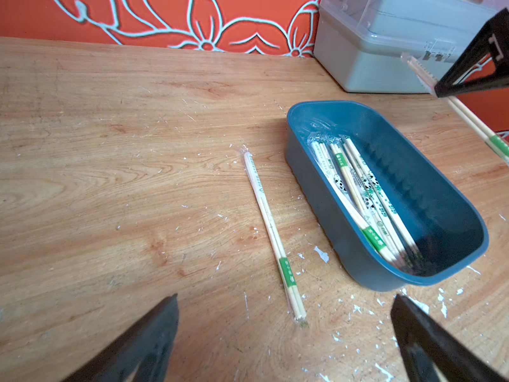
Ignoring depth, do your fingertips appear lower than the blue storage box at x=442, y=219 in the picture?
yes
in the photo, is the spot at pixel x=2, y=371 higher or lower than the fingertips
lower
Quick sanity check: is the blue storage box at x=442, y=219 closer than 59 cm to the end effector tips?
yes
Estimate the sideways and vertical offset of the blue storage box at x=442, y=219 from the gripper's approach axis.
right: 20.1 cm; down: 6.8 cm
